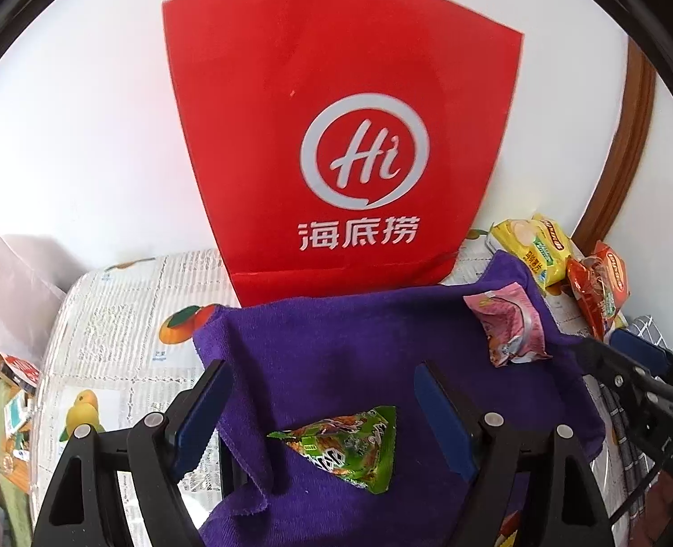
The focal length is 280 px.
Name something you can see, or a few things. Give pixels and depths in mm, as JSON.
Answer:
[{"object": "green packet", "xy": [350, 445], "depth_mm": 145}, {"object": "purple towel", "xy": [336, 333], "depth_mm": 235}]

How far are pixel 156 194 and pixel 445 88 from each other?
0.305m

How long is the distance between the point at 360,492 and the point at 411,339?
14.2cm

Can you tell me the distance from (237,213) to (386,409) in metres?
0.179

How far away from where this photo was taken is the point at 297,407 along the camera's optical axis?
19.7 cm

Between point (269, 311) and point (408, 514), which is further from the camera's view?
point (269, 311)

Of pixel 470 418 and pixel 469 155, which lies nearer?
pixel 470 418

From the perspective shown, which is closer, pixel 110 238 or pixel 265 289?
pixel 265 289

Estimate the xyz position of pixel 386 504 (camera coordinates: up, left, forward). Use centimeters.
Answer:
(-16.5, -3.9, 14.4)

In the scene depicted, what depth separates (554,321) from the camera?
22.6 cm

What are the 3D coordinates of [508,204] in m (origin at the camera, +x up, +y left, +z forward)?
(0.115, -0.278, 0.374)

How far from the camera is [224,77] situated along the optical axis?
0.366 feet

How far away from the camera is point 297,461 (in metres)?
0.167

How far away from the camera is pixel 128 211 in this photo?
0.262 m

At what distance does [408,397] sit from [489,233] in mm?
256

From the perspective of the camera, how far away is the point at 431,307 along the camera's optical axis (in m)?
0.248

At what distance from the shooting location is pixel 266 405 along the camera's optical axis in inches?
7.54

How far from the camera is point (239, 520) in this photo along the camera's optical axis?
4.37 inches
